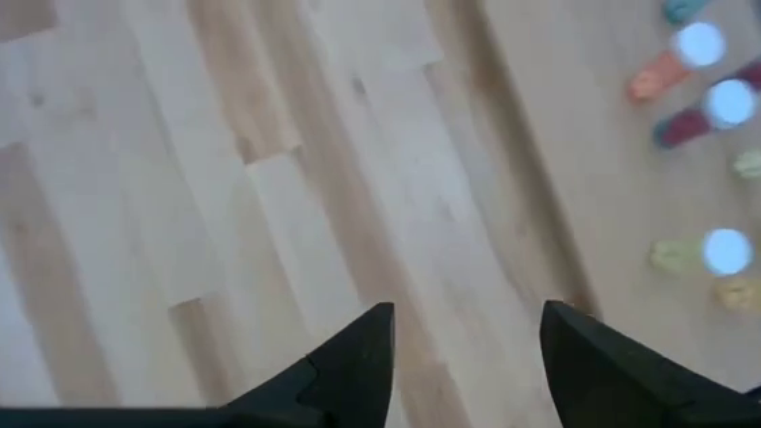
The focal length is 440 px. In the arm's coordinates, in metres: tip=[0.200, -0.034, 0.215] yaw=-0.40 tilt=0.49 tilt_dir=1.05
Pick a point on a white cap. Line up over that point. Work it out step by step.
White cap: pixel (727, 249)
Where the gripper would land: (423, 307)
Gap right in the image ≈ 0.167 m
Gap up in the image ≈ 0.032 m
Image right, in the arm's axes = (cos(yaw), sin(yaw)) = (cos(-0.40), sin(-0.40)) = (0.921, -0.389)
Image up, in the arm's axes = (-sin(yaw), cos(yaw)) = (0.389, 0.921)
Move = gap right * image right + gap up * image up = 0.167 * (0.921, -0.389) + 0.032 * (0.389, 0.921) = (0.166, -0.035) m
Target = tip + move = (0.200, -0.034) + (0.166, -0.035) = (0.366, -0.069) m
Length of the move = sqrt(0.166^2 + (-0.035)^2) = 0.170 m
Lined up before the move (within 0.02 m)? 0.170 >= 0.02, so no
